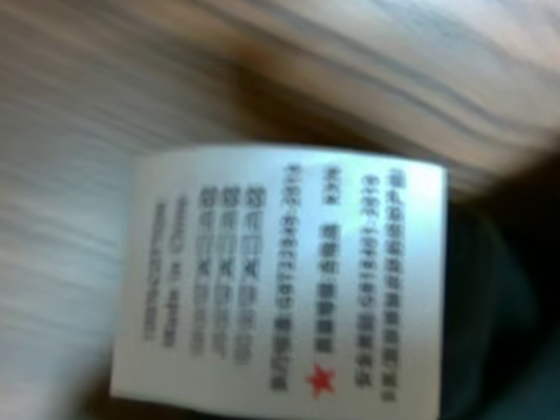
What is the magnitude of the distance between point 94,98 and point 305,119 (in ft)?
0.12

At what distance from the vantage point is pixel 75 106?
0.10 meters

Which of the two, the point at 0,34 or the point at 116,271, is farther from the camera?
the point at 116,271

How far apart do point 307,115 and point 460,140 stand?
3.0 centimetres

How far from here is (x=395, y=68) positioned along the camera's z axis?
0.09m

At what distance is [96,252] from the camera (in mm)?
114

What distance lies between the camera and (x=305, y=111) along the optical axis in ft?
0.32

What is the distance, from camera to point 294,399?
0.251 feet

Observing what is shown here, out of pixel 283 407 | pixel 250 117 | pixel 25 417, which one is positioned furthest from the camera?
pixel 25 417

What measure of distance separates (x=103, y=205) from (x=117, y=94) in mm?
24

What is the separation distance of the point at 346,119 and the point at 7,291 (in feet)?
0.27

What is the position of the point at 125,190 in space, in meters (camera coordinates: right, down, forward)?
(-0.030, -0.004, 0.106)

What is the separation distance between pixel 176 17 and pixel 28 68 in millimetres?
28

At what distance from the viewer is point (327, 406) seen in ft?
0.25

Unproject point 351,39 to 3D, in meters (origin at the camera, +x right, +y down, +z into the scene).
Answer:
(0.012, -0.029, 0.092)

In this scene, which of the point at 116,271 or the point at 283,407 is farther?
the point at 116,271

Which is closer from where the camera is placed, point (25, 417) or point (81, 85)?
point (81, 85)

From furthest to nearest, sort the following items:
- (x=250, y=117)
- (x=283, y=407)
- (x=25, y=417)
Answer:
1. (x=25, y=417)
2. (x=250, y=117)
3. (x=283, y=407)

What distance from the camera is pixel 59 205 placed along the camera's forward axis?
0.11m

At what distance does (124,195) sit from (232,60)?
35mm

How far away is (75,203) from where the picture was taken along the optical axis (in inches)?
4.23

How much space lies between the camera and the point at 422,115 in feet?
0.32

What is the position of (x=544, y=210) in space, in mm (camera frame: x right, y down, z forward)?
(56, 0, 109)
